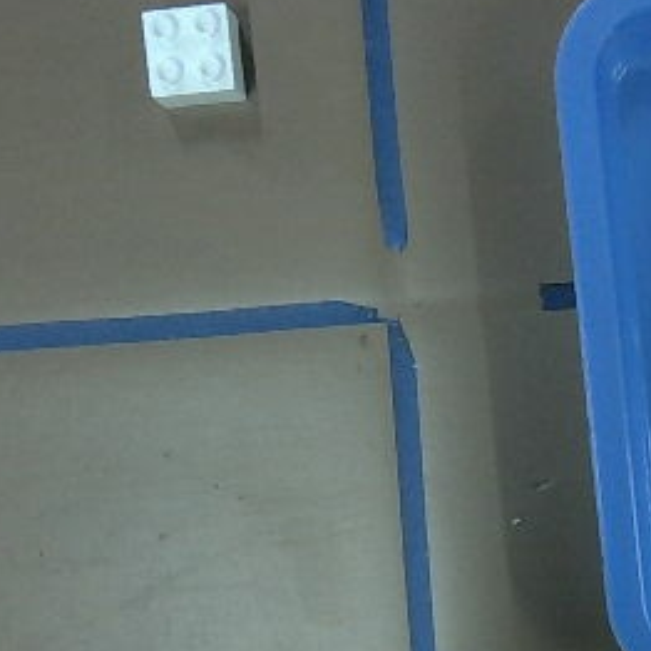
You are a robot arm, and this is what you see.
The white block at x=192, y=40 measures 0.034 m across.
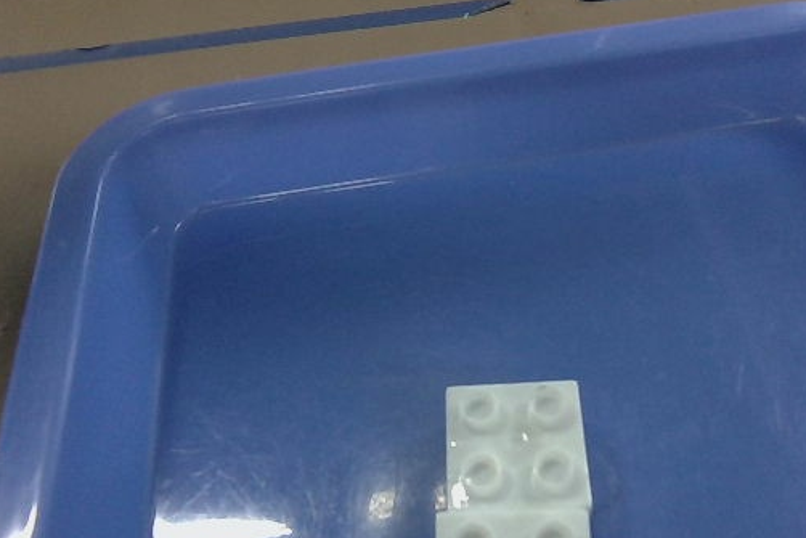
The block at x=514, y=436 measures 0.031 m across.
